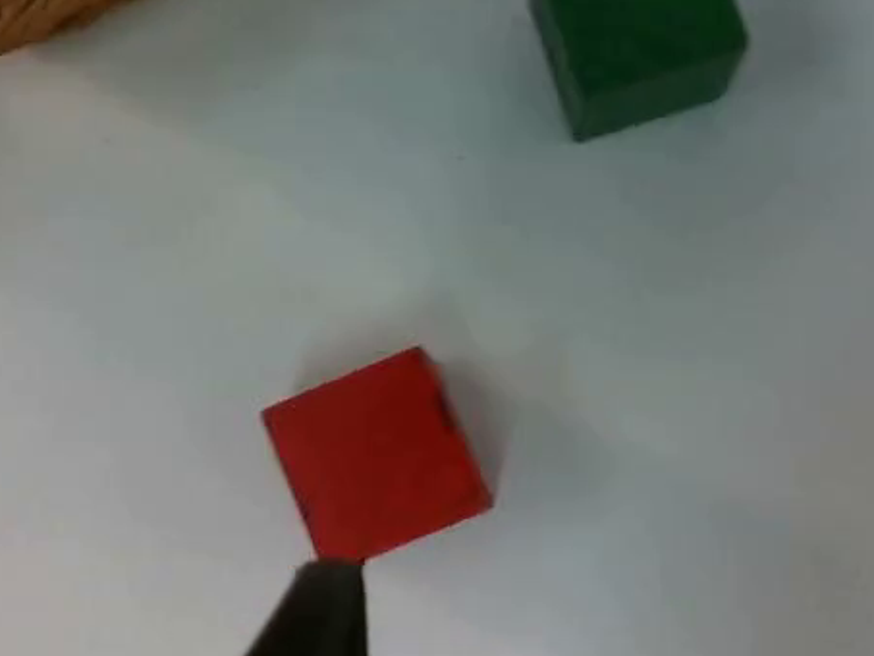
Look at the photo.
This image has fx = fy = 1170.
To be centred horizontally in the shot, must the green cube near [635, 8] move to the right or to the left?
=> left
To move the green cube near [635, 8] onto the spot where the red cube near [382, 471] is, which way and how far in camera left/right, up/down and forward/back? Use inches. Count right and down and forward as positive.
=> (-2.7, 5.0, -0.2)
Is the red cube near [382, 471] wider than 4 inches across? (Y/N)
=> N
